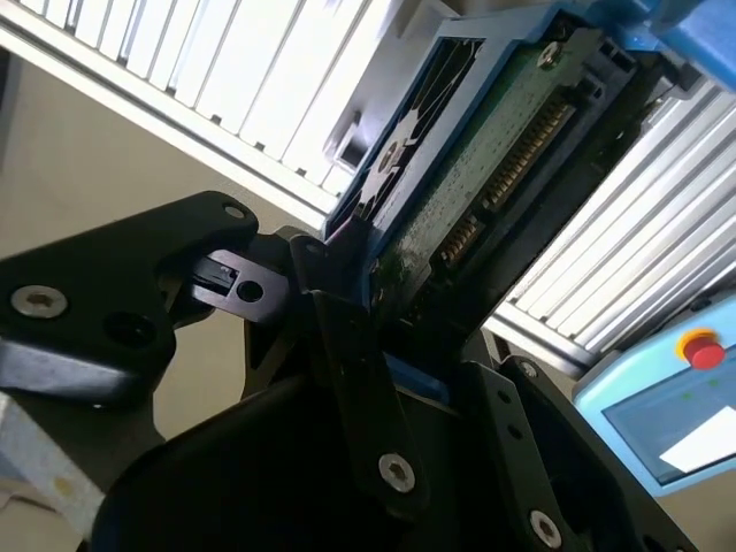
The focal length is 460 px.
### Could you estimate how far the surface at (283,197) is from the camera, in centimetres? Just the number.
41.1

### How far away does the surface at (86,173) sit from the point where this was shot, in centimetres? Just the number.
127.4

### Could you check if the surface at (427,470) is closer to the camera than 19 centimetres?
Yes

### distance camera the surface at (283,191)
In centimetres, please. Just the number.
41.0

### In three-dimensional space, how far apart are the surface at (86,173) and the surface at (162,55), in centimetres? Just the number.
111.2

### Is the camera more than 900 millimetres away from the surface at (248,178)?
No

